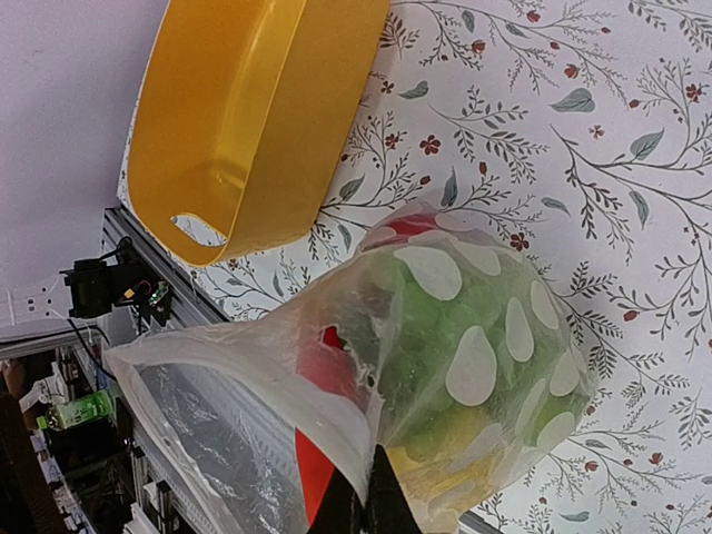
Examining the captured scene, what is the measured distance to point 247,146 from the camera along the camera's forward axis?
403mm

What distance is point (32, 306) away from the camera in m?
0.385

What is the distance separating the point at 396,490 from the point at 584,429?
256mm

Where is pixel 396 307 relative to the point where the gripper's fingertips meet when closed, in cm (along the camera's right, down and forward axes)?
(1.2, -3.8, 3.5)

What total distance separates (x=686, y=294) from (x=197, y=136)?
1.618 ft

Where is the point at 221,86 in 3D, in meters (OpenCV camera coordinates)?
(-0.158, -0.208, 0.390)

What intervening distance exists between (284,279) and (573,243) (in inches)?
11.03

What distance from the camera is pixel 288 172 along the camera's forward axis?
0.902 ft

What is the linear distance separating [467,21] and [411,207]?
167 millimetres

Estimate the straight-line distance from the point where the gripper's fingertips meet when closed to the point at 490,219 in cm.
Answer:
22.4

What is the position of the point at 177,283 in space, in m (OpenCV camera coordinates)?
(-0.267, 0.027, 0.520)

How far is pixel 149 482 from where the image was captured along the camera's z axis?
0.745 metres

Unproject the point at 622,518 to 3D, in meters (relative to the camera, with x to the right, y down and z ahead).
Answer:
(0.232, 0.223, 0.224)

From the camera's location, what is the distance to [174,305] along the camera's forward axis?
0.531 meters

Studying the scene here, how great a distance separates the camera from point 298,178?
0.291 m

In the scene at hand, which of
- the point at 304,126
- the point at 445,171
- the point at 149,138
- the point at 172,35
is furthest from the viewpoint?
the point at 149,138

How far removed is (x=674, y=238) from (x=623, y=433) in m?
0.154

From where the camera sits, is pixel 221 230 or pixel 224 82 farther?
pixel 224 82

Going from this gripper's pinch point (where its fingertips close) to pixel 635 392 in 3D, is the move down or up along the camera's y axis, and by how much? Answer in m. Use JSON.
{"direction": "down", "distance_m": 0.043}

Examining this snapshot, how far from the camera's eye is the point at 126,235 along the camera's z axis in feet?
1.988

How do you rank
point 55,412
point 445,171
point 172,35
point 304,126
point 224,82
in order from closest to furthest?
point 304,126
point 445,171
point 172,35
point 224,82
point 55,412

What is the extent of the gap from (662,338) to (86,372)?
128.5 centimetres

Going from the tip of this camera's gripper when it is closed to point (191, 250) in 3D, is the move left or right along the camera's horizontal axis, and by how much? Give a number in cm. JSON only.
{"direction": "left", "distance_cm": 14.6}

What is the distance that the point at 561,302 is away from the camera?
0.252 meters

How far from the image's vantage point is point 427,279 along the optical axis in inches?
5.37

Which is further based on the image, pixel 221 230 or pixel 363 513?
pixel 221 230

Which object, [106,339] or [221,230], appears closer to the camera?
[221,230]
